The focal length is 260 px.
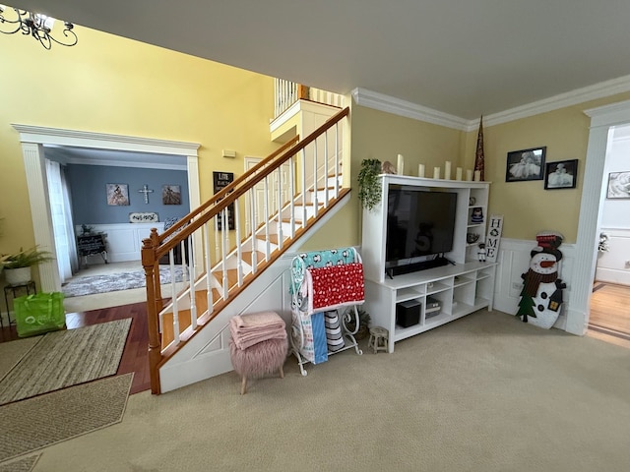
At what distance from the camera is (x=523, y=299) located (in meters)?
2.99

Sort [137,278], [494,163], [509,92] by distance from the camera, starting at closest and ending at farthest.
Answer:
1. [509,92]
2. [494,163]
3. [137,278]

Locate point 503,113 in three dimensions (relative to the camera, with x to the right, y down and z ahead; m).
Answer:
(2.27, -1.47, 3.10)

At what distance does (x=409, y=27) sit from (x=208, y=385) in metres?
2.88

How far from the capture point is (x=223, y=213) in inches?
82.0

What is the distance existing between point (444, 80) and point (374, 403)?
2.74 meters

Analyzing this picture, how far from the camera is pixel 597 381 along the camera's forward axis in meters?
2.00

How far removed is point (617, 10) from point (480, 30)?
688 mm

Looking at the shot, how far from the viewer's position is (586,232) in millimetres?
2631

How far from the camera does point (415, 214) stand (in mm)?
2791

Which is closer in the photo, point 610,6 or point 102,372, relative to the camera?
point 610,6

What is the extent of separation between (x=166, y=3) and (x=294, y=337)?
247cm

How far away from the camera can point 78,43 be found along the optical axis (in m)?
3.16

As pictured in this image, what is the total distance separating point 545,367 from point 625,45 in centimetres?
250

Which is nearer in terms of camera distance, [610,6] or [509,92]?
[610,6]

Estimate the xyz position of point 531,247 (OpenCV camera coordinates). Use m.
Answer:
(2.55, 0.13, 3.04)

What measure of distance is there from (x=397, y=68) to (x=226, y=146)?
2.86 m

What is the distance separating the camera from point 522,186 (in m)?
3.07

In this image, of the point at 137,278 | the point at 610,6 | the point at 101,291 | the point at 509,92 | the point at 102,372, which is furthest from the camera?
the point at 137,278

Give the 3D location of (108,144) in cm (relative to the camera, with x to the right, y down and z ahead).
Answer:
(-270, -121, 338)

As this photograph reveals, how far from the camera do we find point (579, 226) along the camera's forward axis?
8.77 feet

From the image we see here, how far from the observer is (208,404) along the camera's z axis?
5.88ft

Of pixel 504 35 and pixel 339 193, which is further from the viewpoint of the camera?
pixel 339 193
